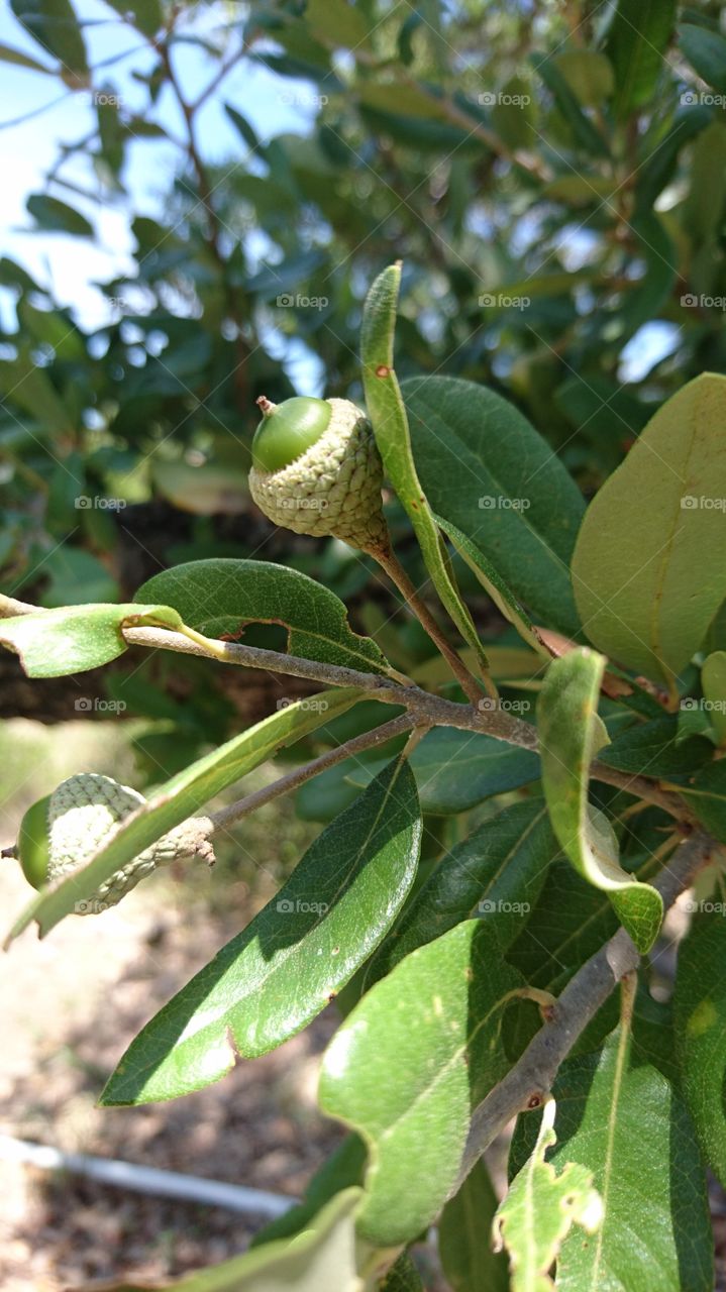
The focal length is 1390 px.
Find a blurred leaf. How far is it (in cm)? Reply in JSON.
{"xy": [186, 797], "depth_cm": 14.2}
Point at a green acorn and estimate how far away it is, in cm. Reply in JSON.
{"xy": [88, 830], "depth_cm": 15.7}
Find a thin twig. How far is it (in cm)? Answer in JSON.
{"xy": [574, 1015], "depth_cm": 16.7}
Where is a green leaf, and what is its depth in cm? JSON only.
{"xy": [399, 443], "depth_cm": 15.6}
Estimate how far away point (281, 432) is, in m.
0.166
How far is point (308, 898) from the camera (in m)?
0.174
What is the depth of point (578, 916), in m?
0.206
